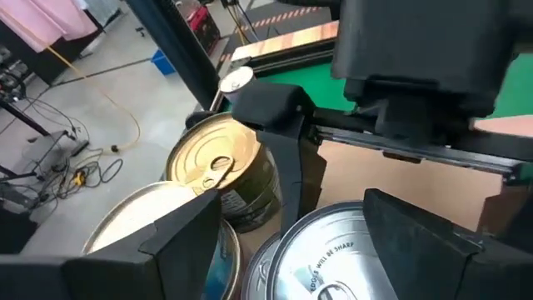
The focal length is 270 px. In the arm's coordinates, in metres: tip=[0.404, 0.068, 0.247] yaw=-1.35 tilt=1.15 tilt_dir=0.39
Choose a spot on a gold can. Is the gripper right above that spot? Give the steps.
Gold can: at (219, 158)
Going straight down, the gripper lands at: (312, 234)
Error right in the image ≈ -0.061 m
Error up in the image ≈ 0.069 m
Image right, in the arm's axes = (cos(yaw), sin(yaw)) = (cos(-1.35), sin(-1.35)) = (0.219, -0.976)
Image up, in the arm's axes = (-sin(yaw), cos(yaw)) = (0.976, 0.219)
Move = error right × image right + error up × image up = -0.061 × (0.219, -0.976) + 0.069 × (0.976, 0.219) = (0.054, 0.075) m
Goal = tip + move = (0.404, 0.068) + (0.054, 0.075) = (0.458, 0.143) m
Distance to move = √(0.054² + 0.075²) = 0.092 m
Lined up (within 0.02 m)? 0.092 ≥ 0.02, so no
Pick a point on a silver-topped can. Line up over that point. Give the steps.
Silver-topped can: at (326, 267)
Going straight down, the gripper lands at: (312, 234)
Error right in the image ≈ 0.005 m
Error up in the image ≈ -0.016 m
Image right, in the arm's axes = (cos(yaw), sin(yaw)) = (cos(-1.35), sin(-1.35)) = (0.219, -0.976)
Image up, in the arm's axes = (-sin(yaw), cos(yaw)) = (0.976, 0.219)
Move = error right × image right + error up × image up = 0.005 × (0.219, -0.976) + (-0.016) × (0.976, 0.219) = (-0.015, -0.008) m
Goal = tip + move = (0.404, 0.068) + (-0.015, -0.008) = (0.389, 0.060) m
Distance to move = √((-0.015)² + (-0.008)²) = 0.017 m
Lined up to begin with (within 0.02 m)? 0.017 < 0.02, so yes
